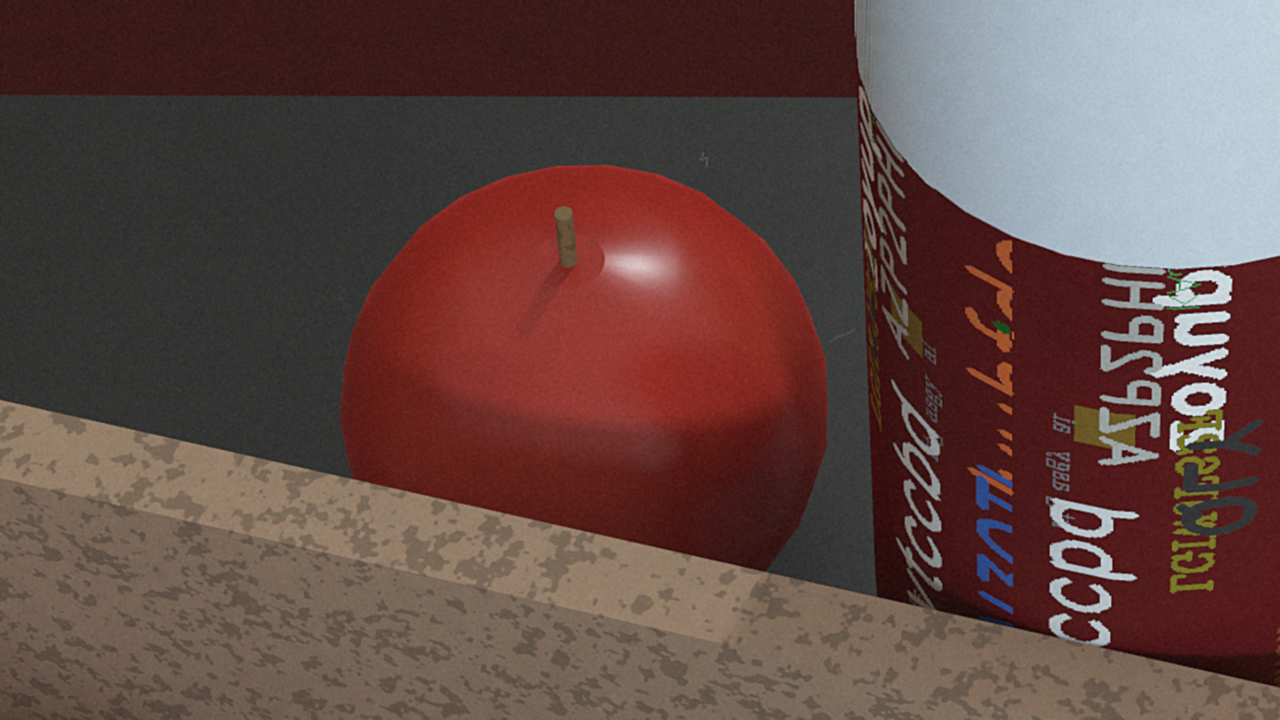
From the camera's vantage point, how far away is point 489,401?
664 mm

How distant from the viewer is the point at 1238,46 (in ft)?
1.723

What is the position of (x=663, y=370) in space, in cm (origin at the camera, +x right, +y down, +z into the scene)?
(0.3, 0.1, 66.4)

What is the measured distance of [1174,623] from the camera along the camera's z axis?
607 mm

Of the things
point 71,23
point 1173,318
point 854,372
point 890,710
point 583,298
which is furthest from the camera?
point 71,23

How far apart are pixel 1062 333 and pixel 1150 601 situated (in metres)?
0.052

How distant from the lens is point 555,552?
627 millimetres

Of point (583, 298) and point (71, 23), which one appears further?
point (71, 23)

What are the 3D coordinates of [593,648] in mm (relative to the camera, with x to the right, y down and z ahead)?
(-6, 38, 626)

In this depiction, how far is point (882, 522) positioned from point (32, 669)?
0.415ft

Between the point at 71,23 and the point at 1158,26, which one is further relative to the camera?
the point at 71,23

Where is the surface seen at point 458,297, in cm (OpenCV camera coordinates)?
(-2.6, -0.9, 67.2)

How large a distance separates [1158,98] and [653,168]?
244 mm

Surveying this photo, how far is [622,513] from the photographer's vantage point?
66.5 cm

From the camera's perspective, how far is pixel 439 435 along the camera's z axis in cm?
66.8

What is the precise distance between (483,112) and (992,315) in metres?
0.221

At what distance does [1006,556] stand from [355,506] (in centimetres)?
8.9

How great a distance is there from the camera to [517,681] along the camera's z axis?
638 millimetres

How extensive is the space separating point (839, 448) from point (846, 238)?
42 millimetres

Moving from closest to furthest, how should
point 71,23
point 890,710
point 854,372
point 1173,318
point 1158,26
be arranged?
1. point 1158,26
2. point 1173,318
3. point 890,710
4. point 854,372
5. point 71,23

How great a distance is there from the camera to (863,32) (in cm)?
56.6

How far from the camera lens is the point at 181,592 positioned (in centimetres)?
64.8

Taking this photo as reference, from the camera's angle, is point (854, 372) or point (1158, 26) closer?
point (1158, 26)
